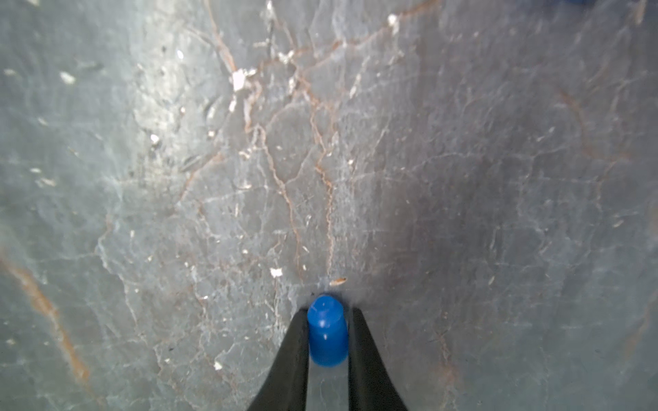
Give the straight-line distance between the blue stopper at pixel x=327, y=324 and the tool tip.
Around 12 mm to the blue stopper at pixel x=327, y=324.
